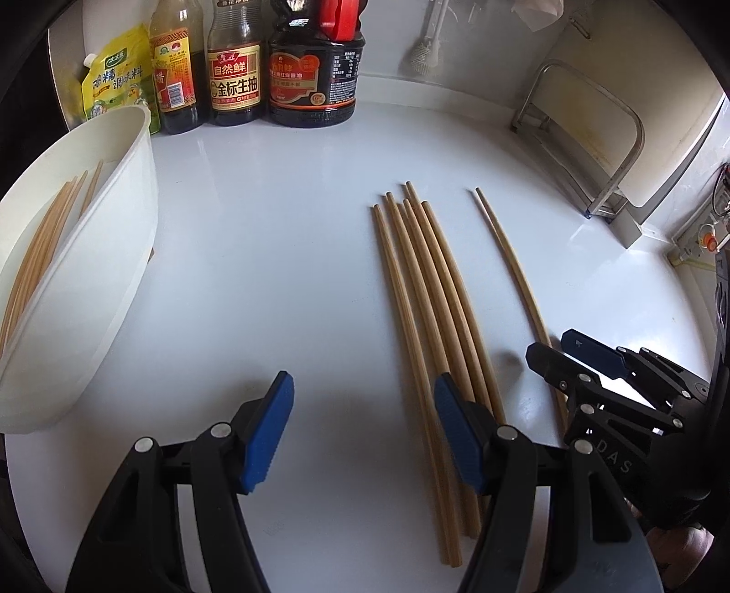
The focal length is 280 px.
Input: Identify whichever of the spot at [184, 269] and the spot at [347, 197] lies farther from the camera.
Output: Farther: the spot at [347, 197]
Input: Of the spot at [529, 277] and the spot at [543, 354], which has the smaller depth?
Output: The spot at [543, 354].
Input: How much depth separates the spot at [145, 174] from the spot at [600, 360]?
Output: by 0.9 inches
Input: How far is the spot at [529, 277] to the spot at [543, 354]?
Output: The distance is about 3.1 inches.
Input: So is the spot at [545, 377] further from the camera than 8.6 inches, would you say? Yes or no?
Output: no
Input: What distance separates the spot at [600, 360] from the spot at [145, 174]?
Output: The distance is about 12.3 inches.
